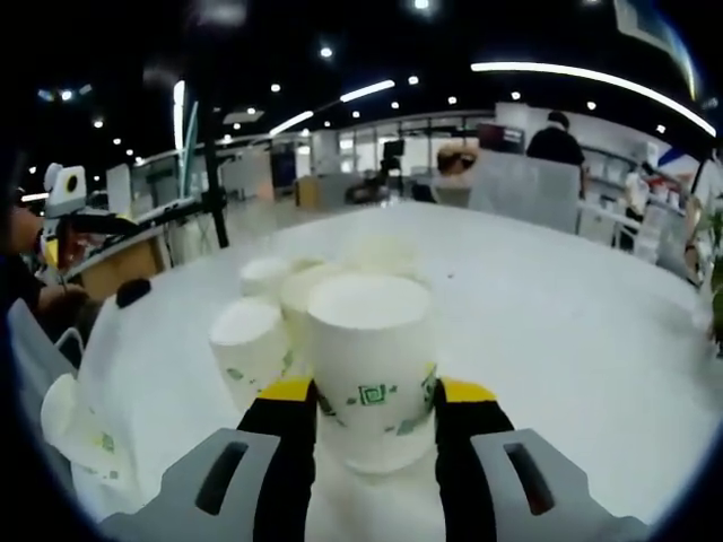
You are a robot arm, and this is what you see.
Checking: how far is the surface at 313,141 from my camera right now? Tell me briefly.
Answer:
I'd say 4.73 metres.
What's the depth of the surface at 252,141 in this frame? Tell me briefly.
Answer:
Approximately 4.42 metres.
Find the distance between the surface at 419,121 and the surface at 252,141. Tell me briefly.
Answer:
Around 3.85 metres.
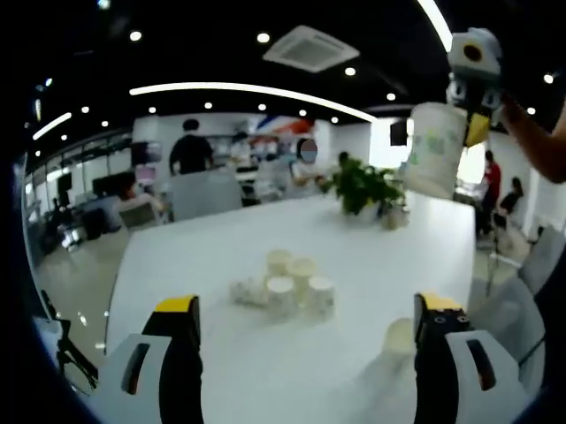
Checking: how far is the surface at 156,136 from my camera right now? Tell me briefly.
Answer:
I'd say 3.28 metres.
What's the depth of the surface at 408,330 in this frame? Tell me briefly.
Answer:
Approximately 0.21 metres.
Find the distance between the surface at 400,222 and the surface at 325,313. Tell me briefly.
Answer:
Around 0.66 metres.
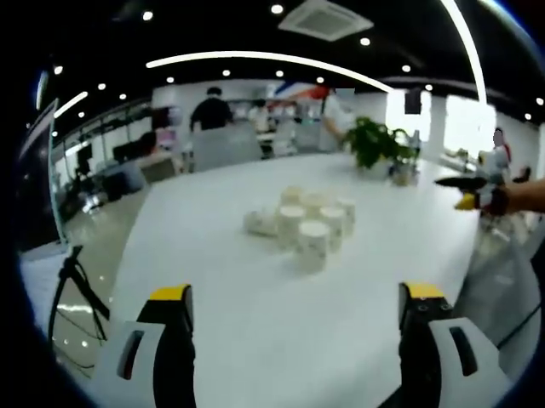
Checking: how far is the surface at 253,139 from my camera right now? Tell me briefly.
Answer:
I'd say 1.16 metres.
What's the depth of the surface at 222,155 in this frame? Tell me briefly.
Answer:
Approximately 1.07 metres.
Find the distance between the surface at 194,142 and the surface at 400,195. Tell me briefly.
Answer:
Around 1.15 metres.
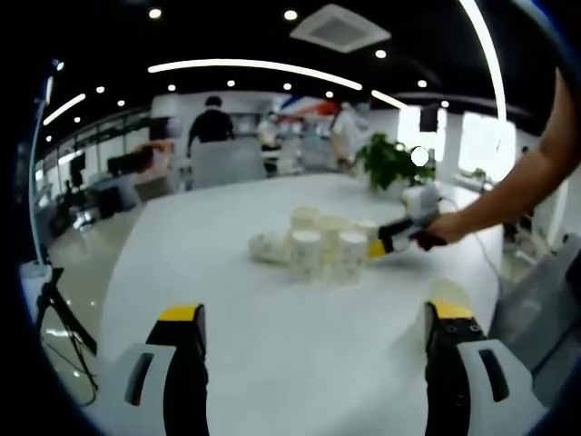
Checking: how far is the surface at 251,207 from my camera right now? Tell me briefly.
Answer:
I'd say 0.69 metres.
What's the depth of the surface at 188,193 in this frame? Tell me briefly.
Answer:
Approximately 0.85 metres.
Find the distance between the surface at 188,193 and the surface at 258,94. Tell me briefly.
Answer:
Around 4.62 metres.
